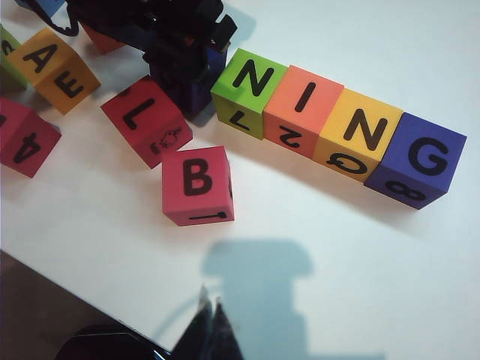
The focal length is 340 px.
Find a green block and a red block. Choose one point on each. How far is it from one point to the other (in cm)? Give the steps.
Green block: at (242, 91), depth ≈ 29.0 cm
Red block: at (197, 196), depth ≈ 26.1 cm
Offset in the image plane ≈ 9.4 cm
Depth offset = 29.0 − 26.1 = 2.9 cm
Straight-line distance = √(offset in the image plane² + depth offset²) = √(9.4² + 2.9²) = 9.8 cm
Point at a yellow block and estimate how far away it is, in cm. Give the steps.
Pixel: (358, 129)
Edges: (339, 171), (372, 99)
Size in pixels = √((372 − 339)² + (171 − 99)²) = 79 px
True size ≈ 6.7 cm
Distance from the camera = focal length × true size / size in pixels = 340 × 6.7 / 79 = 28.8 cm
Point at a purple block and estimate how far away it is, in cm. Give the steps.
Pixel: (414, 174)
Edges: (399, 201), (433, 124)
Size in pixels = √((433 − 399)² + (201 − 124)²) = 84 px
True size ≈ 6.8 cm
Distance from the camera = focal length × true size / size in pixels = 340 × 6.8 / 84 = 27.5 cm
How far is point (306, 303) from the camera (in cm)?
27.7
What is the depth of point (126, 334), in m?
0.89
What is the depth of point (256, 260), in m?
0.29
